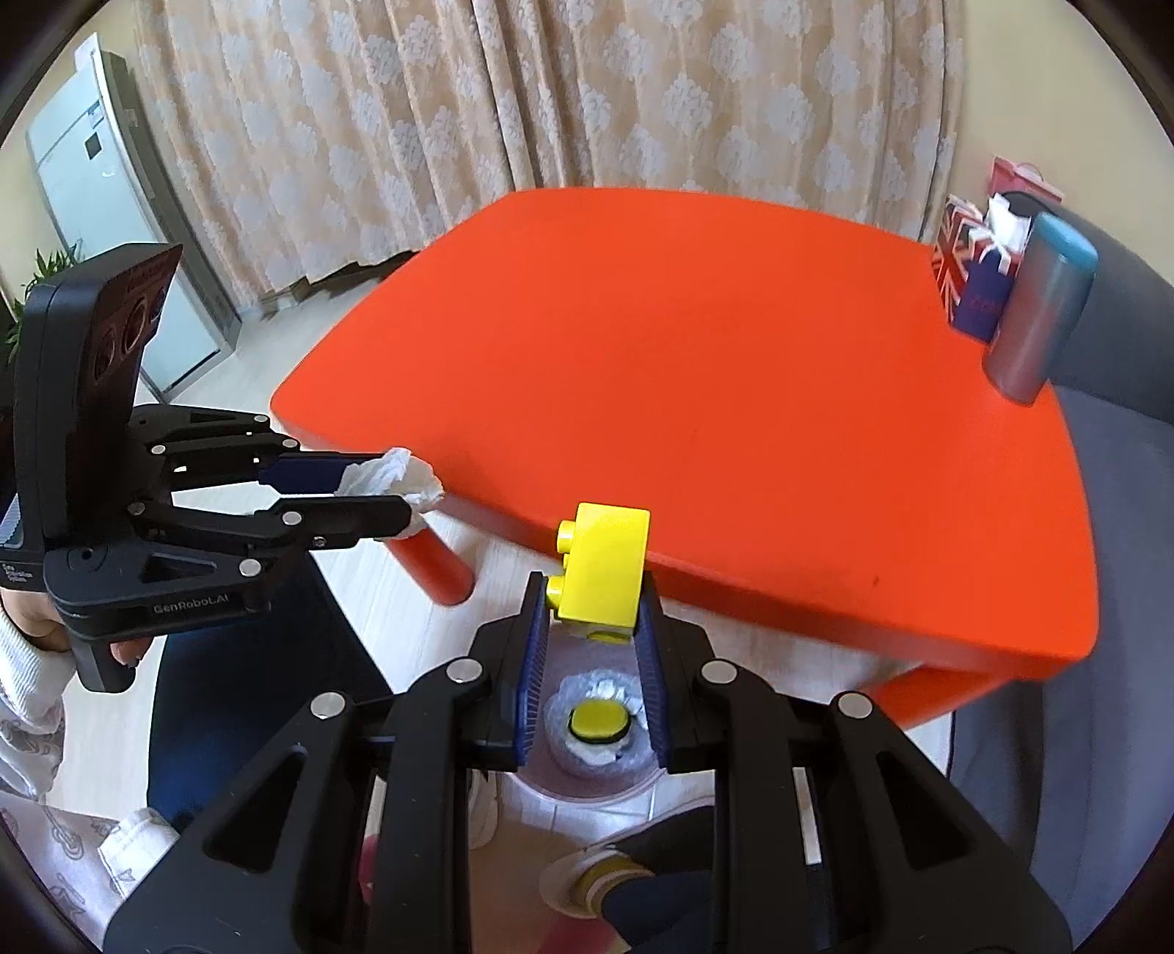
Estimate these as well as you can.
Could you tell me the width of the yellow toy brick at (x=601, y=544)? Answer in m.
0.020 m
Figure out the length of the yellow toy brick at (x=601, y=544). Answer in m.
0.031 m
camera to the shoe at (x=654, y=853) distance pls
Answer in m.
0.409 m
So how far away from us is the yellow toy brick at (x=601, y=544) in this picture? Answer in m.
0.115 m
